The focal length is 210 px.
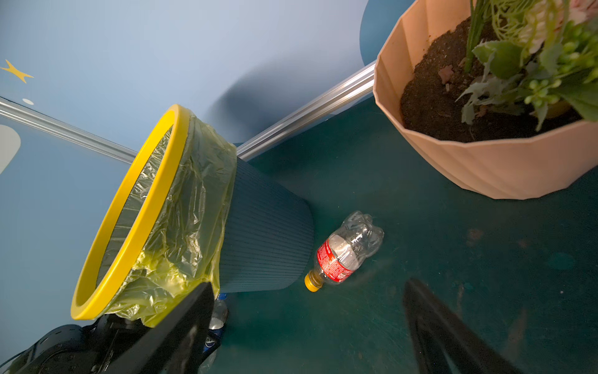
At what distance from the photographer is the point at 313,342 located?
1.147ft

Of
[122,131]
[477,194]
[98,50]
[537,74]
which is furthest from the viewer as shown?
[122,131]

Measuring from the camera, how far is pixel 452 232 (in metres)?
0.28

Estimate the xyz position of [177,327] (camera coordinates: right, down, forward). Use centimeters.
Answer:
(-4.4, 5.2, 7.4)

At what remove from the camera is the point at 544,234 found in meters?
0.23

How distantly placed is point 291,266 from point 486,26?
395 mm

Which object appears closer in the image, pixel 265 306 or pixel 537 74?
pixel 537 74

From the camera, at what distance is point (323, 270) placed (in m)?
0.33

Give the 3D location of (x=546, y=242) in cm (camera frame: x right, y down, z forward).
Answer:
(26.2, 7.1, 22.3)

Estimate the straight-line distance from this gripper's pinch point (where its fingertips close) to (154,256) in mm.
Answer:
189

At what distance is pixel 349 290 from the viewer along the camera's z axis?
0.34 m

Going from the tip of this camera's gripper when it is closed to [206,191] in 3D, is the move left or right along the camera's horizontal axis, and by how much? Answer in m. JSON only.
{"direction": "left", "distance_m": 0.112}

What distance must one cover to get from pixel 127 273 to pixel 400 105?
1.113 ft

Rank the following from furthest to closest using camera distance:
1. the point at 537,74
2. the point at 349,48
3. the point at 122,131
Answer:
the point at 122,131 → the point at 349,48 → the point at 537,74

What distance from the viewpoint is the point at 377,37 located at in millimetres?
366

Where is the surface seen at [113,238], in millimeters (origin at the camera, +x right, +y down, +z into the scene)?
(-317, 105, 352)

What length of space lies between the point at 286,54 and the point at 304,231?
323 millimetres

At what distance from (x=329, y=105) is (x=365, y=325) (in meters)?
0.37

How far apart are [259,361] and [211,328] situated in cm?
14.4

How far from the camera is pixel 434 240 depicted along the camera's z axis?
0.29m

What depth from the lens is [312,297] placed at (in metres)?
0.38

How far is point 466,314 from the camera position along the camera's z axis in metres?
0.24

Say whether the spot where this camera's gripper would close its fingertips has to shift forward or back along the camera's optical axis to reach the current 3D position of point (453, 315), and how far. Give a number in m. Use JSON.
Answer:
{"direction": "back", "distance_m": 0.027}

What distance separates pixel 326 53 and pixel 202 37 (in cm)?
23.2

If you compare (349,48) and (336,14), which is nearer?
(336,14)

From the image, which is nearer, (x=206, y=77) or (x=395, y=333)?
(x=395, y=333)

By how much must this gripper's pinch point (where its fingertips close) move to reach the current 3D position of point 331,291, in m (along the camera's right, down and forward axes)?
(0.053, 0.144, 0.268)
